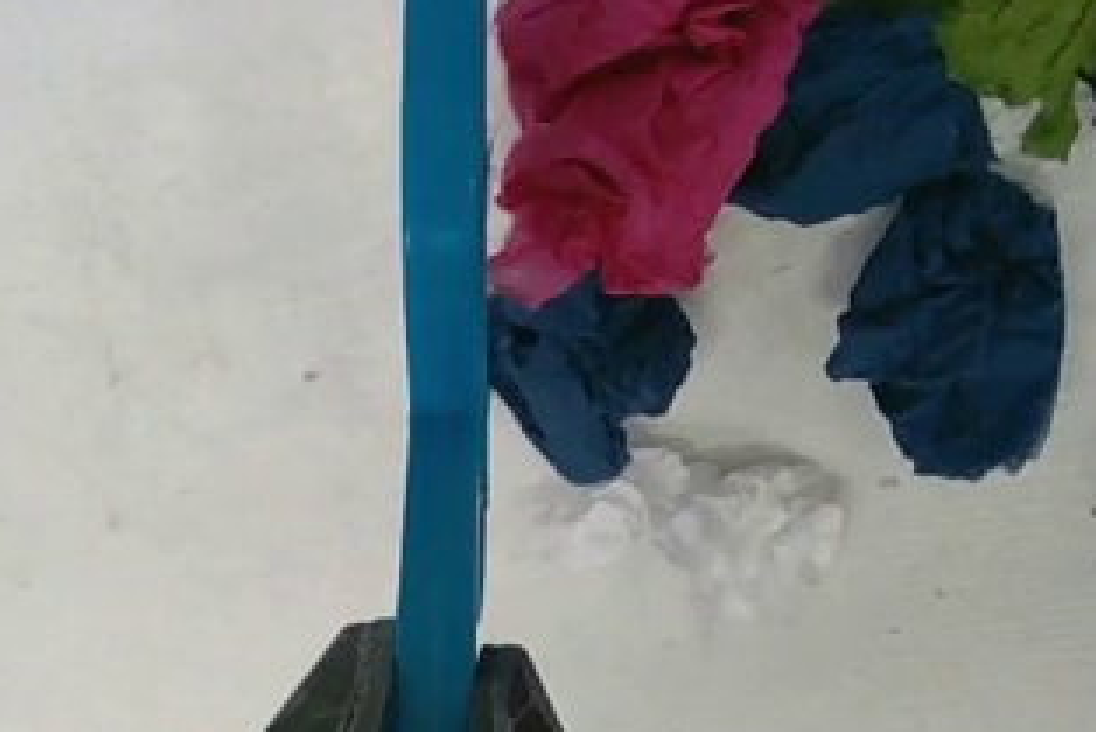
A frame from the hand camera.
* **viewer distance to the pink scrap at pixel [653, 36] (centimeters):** 22
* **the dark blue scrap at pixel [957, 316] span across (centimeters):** 4
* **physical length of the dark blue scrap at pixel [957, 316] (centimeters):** 6
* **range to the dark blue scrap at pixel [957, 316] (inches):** 9
